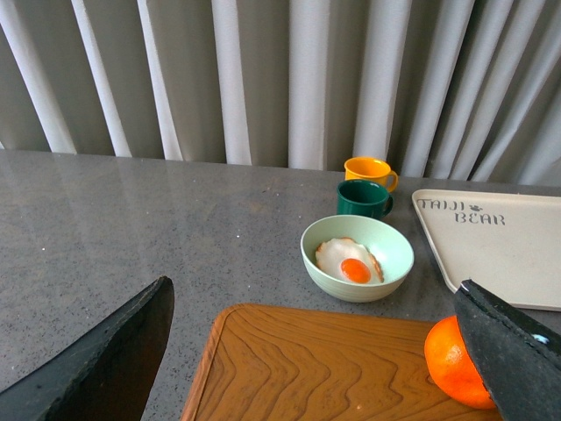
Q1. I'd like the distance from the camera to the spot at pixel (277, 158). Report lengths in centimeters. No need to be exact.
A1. 75 cm

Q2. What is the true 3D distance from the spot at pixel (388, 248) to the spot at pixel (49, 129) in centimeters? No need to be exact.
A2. 72 cm

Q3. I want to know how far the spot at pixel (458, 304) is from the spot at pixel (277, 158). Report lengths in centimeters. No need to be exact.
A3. 67 cm

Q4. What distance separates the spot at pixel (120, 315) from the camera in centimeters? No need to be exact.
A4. 8 cm

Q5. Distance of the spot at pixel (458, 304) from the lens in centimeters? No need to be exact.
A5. 10 cm

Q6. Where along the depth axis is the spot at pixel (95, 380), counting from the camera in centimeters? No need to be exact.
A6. 7 cm

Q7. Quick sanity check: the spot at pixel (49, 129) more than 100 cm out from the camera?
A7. nope

